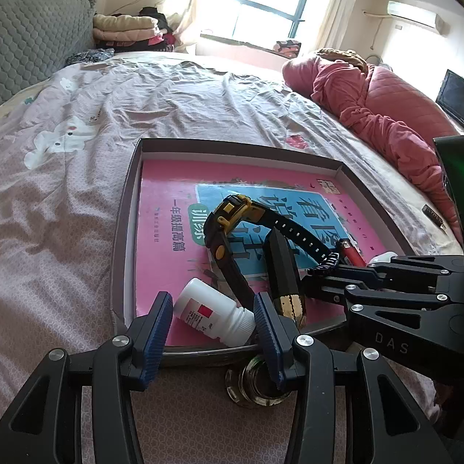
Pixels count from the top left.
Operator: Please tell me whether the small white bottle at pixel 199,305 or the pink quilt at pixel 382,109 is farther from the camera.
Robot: pink quilt
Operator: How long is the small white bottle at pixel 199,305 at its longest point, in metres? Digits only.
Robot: 0.046
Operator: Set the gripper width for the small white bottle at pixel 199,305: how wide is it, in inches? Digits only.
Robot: 1.0
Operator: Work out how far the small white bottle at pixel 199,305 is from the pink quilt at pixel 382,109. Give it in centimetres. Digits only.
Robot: 99.3
